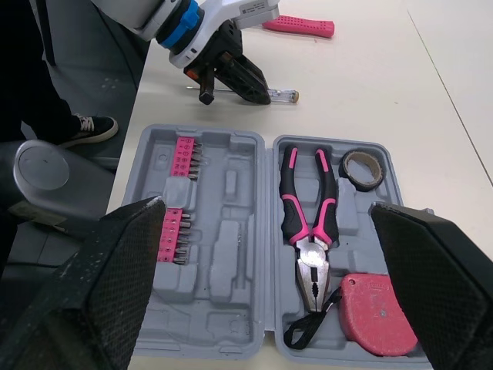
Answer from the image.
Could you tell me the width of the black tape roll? 4.2 cm.
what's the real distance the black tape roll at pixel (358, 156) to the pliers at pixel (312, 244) 11.2 cm.
